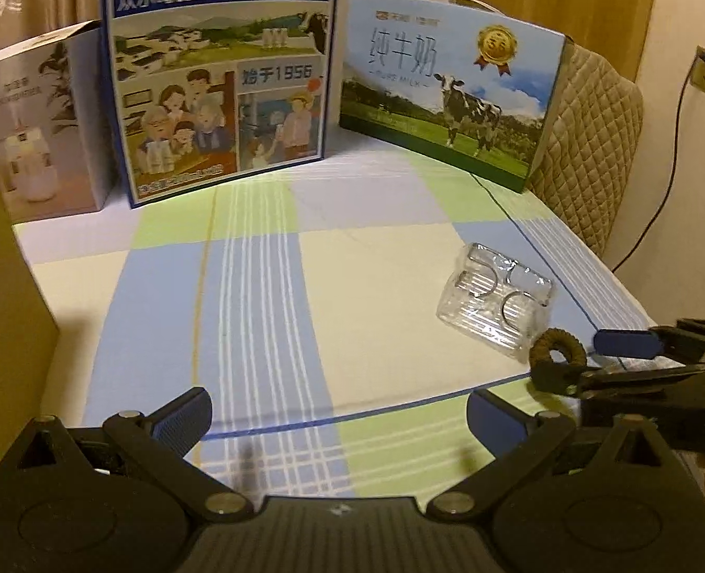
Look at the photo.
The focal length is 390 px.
What's the distance from my viewpoint to pixel 405,92? Use a full sentence.
=> By my estimate, pixel 405,92 is 448 millimeters from the camera.
Depth reading at pixel 108,163? Use a full sentence.
=> Pixel 108,163 sits 340 millimeters from the camera.
Pixel 347,467 farther than pixel 539,438 by? Use a full sentence.
=> The additional distance from the camera to pixel 347,467, beyond pixel 539,438, is 103 millimeters.
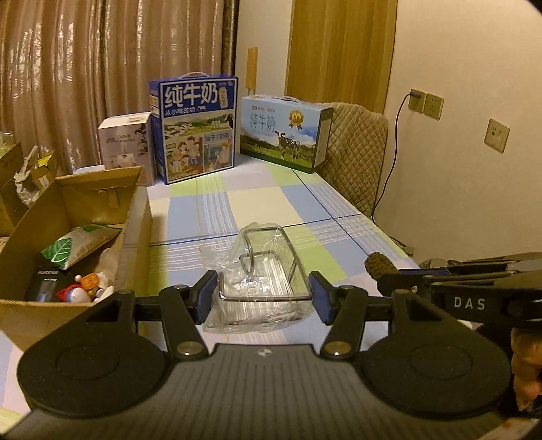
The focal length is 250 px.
What's the distance from my viewpoint to pixel 129,231? Use a full sentence.
=> By my estimate, pixel 129,231 is 298 millimeters from the camera.
Depth reading at pixel 76,189? Use a full sentence.
=> Pixel 76,189 sits 420 millimeters from the camera.
Pixel 454,57 farther than pixel 415,282 by? Use a full sentence.
=> The additional distance from the camera to pixel 454,57, beyond pixel 415,282, is 428 millimeters.
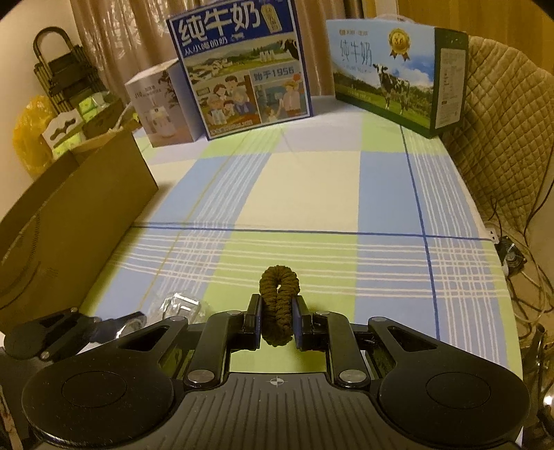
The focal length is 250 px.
What's the distance from my viewpoint to pixel 95,296? Use a full sentence.
=> By my estimate, pixel 95,296 is 279 millimeters from the camera.
Depth reading at pixel 158,158? Use a full sentence.
=> Pixel 158,158 sits 513 millimeters from the camera.
